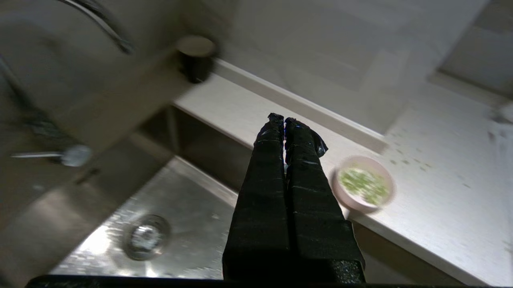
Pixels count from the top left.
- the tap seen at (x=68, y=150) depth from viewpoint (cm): 44.9
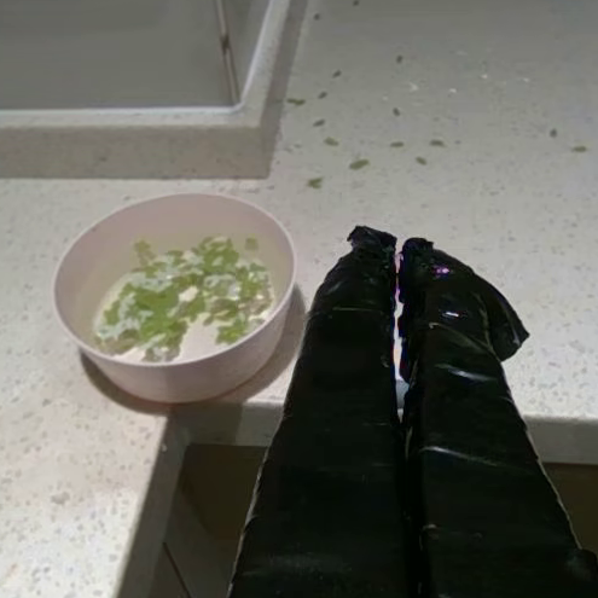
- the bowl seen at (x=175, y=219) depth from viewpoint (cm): 42.7
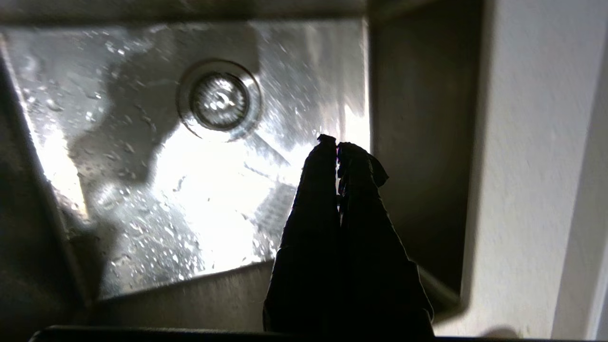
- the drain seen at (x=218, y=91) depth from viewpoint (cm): 42.8
